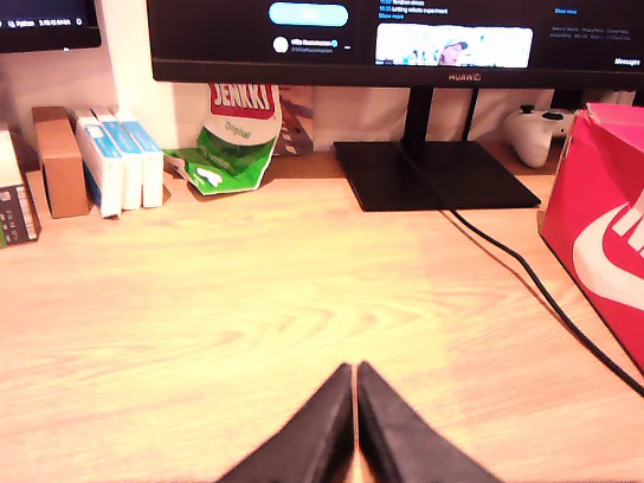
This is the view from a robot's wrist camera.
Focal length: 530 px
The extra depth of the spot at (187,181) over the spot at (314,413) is 461 mm.
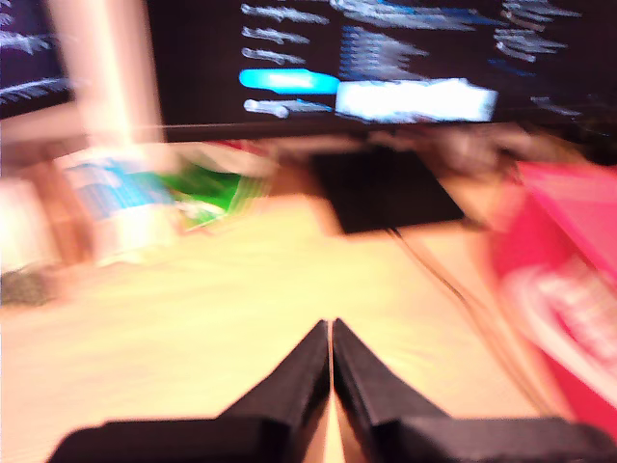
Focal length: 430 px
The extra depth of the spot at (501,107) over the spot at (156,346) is 95 mm.
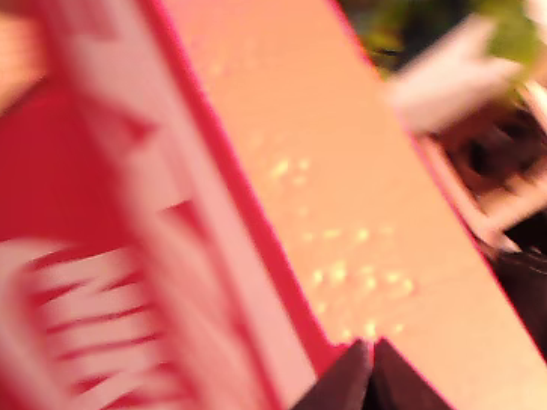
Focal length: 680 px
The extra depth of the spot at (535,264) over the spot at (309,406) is 393 mm.
